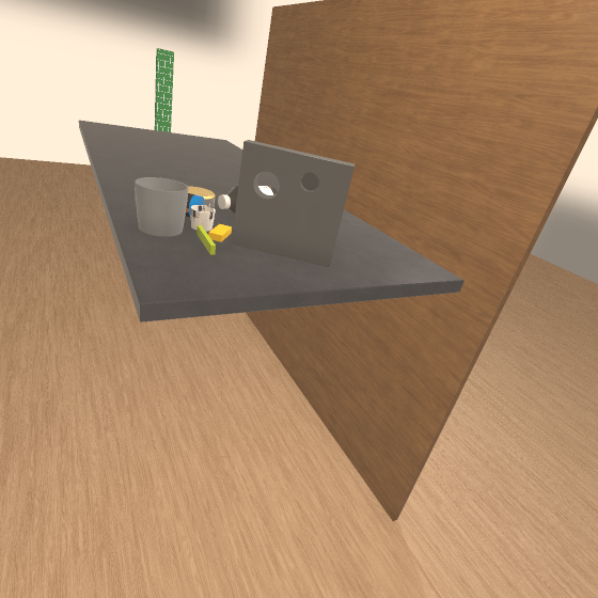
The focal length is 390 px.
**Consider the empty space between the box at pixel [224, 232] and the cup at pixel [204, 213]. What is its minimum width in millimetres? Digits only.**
12

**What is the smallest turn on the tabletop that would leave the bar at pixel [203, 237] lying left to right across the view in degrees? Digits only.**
64

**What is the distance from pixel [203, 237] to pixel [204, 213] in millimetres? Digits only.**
67

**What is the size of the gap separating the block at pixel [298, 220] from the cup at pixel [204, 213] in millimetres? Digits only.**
56

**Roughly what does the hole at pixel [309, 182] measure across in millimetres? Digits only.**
32

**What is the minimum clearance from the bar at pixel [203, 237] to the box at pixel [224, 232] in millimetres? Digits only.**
7

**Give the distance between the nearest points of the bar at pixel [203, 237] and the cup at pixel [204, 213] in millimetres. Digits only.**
15

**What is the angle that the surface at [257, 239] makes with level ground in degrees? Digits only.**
90

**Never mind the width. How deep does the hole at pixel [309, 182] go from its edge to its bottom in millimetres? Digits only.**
11

